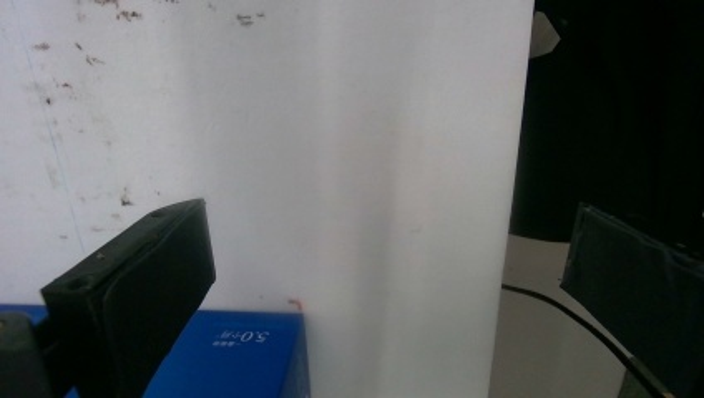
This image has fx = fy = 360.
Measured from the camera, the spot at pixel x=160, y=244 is 6.8 cm away.
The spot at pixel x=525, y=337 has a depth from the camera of 104.3 cm.
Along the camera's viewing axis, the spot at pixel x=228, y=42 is 21.0 cm out.
